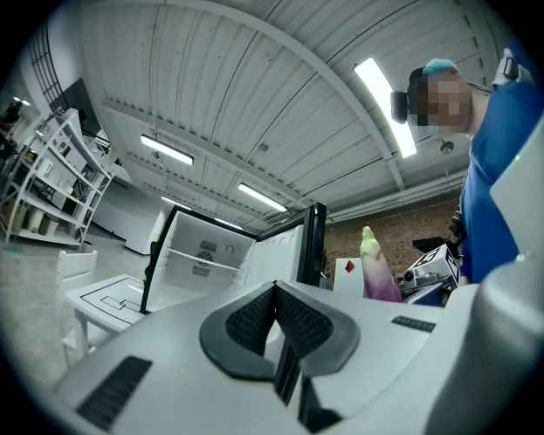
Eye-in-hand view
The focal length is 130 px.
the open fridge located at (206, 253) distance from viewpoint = 0.69 meters
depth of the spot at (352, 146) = 1.63 meters
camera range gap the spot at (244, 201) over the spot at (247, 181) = 1.02 meters
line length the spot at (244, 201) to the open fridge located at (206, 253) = 3.47 meters
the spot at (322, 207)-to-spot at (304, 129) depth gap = 1.35 meters
